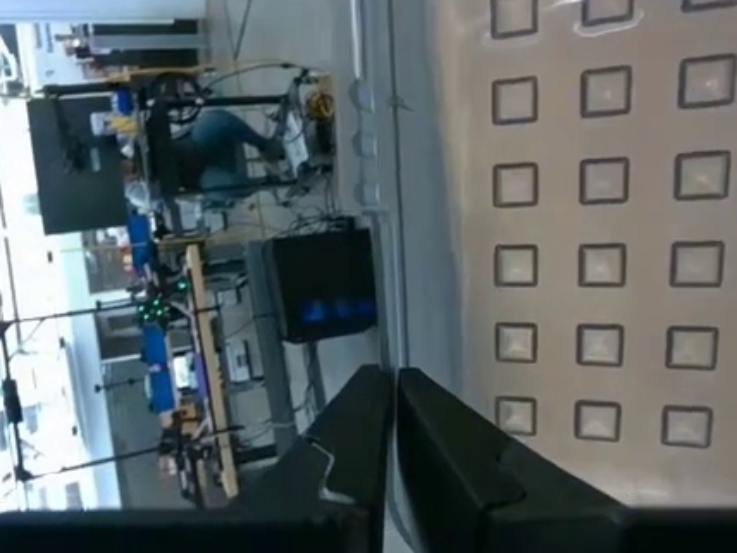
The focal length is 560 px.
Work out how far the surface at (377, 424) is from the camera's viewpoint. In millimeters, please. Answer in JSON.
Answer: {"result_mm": 78}
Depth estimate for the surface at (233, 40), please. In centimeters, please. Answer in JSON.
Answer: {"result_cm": 387.6}
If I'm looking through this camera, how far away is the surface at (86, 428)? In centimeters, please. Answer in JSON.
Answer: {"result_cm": 384.5}
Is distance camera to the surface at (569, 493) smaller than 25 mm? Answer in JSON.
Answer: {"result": false}
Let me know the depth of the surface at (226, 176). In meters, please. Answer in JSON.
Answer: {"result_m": 3.081}
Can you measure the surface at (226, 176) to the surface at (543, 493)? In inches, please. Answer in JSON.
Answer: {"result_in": 125.2}
